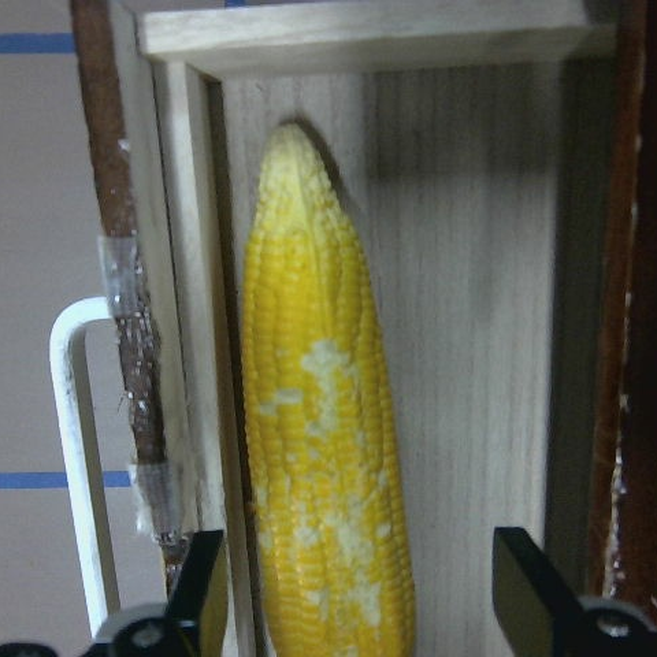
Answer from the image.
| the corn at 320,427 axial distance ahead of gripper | 3 cm |
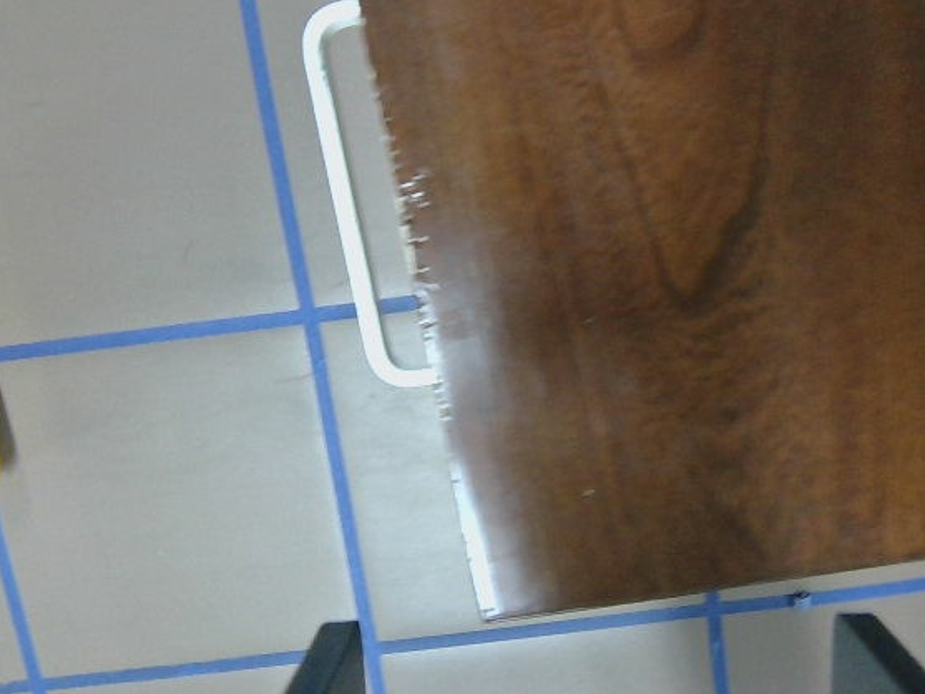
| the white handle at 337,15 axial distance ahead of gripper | 34 cm |
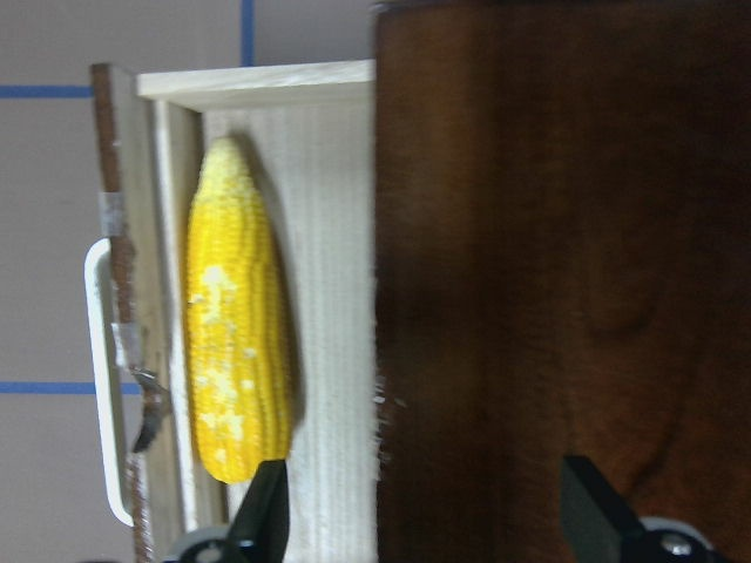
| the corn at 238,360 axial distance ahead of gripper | 11 cm |
